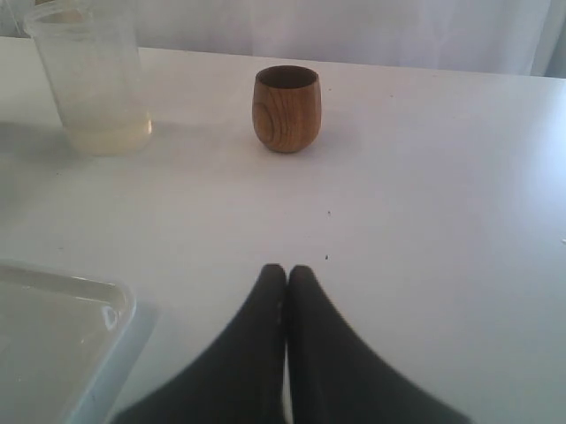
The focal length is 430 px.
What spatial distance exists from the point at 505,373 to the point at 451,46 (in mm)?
597

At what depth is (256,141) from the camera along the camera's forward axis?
53.0 cm

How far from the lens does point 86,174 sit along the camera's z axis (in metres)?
0.477

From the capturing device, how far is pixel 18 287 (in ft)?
1.121

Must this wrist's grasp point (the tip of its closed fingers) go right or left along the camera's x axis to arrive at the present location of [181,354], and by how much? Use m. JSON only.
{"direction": "left", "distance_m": 0.070}

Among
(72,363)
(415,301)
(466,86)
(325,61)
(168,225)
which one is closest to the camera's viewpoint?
(72,363)

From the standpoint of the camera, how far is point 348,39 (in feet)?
2.502

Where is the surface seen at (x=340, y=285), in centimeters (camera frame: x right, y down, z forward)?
(4.6, 7.2, 34.2)

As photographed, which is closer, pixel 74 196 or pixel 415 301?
pixel 415 301

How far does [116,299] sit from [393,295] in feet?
0.683

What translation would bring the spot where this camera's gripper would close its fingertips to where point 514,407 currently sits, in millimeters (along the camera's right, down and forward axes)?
(139, 96, 146)

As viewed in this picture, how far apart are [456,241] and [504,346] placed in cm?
10.5

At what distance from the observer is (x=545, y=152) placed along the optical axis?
1.660 ft

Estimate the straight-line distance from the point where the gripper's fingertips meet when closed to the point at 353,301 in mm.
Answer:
220

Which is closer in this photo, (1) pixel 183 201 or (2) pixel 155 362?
(2) pixel 155 362

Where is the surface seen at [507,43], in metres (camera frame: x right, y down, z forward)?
(0.368, -0.247, 0.719)

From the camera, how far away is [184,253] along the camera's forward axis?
0.376m

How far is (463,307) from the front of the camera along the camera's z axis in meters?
0.325

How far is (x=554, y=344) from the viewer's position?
30.1 centimetres

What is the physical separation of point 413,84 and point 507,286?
406mm

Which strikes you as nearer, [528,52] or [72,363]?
[72,363]

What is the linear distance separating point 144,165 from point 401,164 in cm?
28.7

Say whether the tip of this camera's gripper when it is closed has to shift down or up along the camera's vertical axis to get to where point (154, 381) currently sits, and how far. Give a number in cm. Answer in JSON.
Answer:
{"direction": "down", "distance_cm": 8.7}

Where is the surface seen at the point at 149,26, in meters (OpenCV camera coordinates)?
(-0.248, -0.318, 0.827)

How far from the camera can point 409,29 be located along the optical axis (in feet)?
2.401

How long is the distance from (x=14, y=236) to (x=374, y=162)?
0.365 meters

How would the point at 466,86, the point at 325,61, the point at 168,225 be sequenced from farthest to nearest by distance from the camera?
the point at 325,61
the point at 466,86
the point at 168,225
